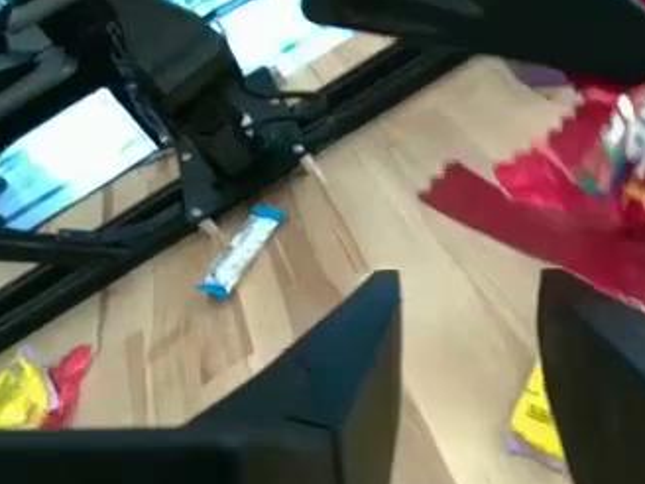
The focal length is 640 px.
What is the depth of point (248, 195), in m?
0.582
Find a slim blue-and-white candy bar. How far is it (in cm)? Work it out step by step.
Pixel: (233, 262)
Opposite edges: (209, 294), (272, 206)
Size in the image = √((272 - 209)² + (294 - 206)²) = 108 px
Physical size ≈ 9.0 cm
Depth = focal length × physical size / size in the image = 640 × 9.0 / 108 = 53.3 cm
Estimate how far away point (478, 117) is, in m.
0.539
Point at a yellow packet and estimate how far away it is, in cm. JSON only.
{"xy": [18, 402], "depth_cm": 48.9}
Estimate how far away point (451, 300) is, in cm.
41.4
